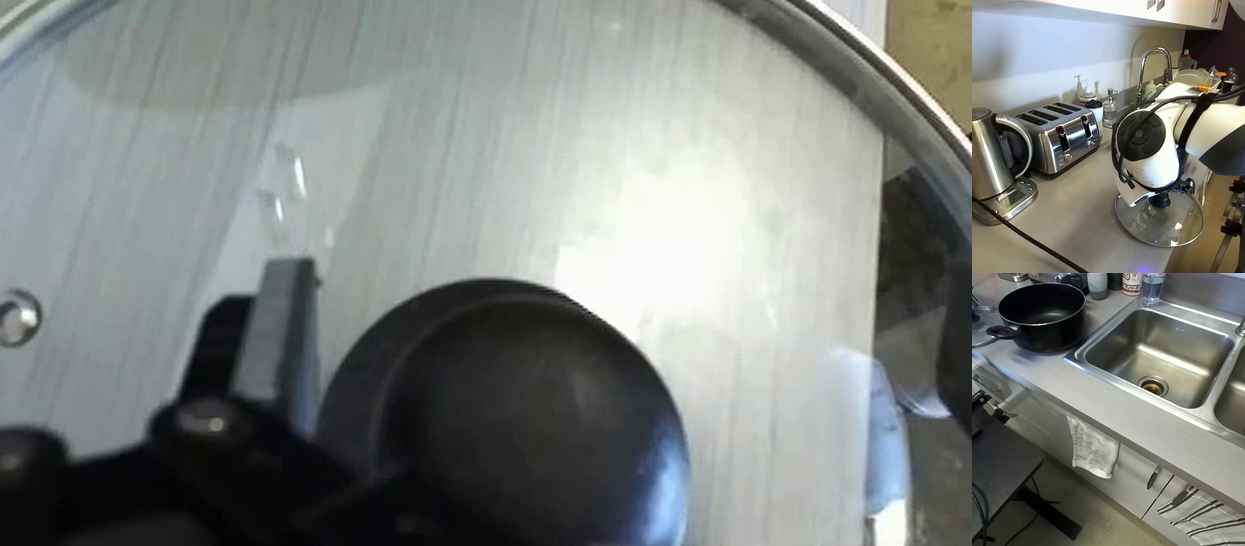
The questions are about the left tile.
need distance the surface at <204, 406> to the surface at <278, 13>
A: 25.5 centimeters B: 14.2 centimeters
B
need distance the surface at <372, 123> to the surface at <274, 526>
A: 14.6 centimeters B: 28.8 centimeters C: 7.4 centimeters D: 56.7 centimeters
A
need distance the surface at <91, 234> to the surface at <45, 285>
1.3 centimeters
Estimate depth: the surface at <204, 406>.
A: 8.0 centimeters B: 23.8 centimeters C: 16.6 centimeters D: 11.5 centimeters
D
